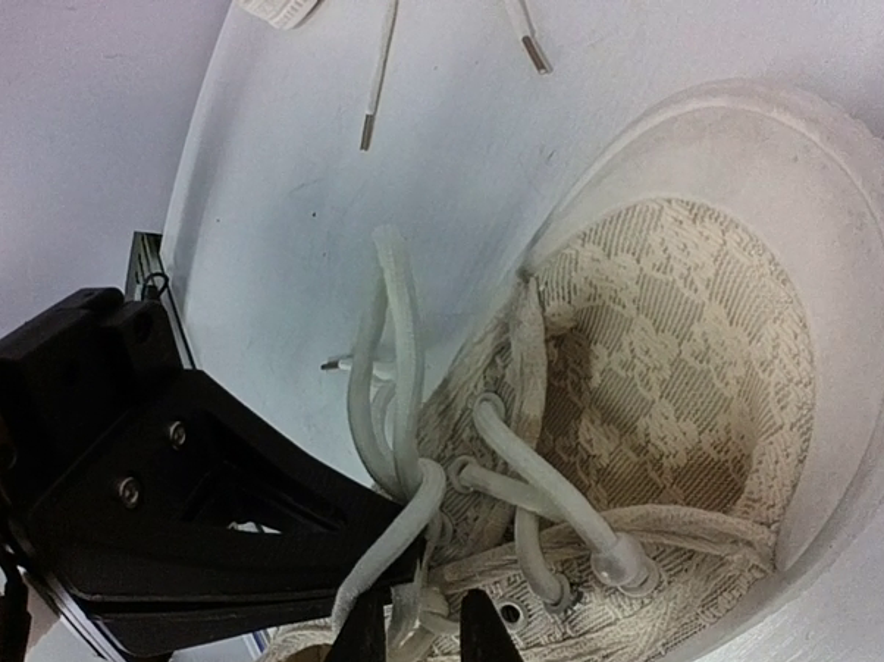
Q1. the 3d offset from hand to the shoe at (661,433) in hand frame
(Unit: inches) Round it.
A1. 2 right, 1 up and 1 forward

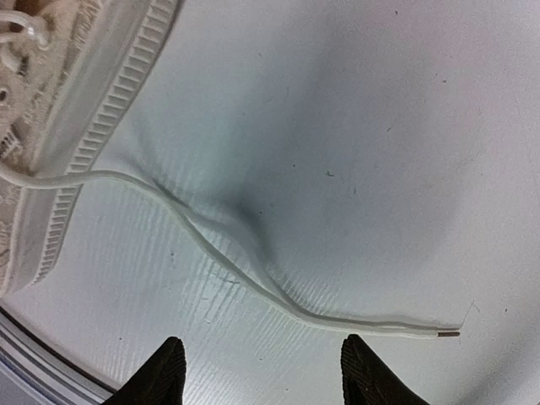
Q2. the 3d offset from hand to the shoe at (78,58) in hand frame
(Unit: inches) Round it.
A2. 3 left, 4 up and 2 forward

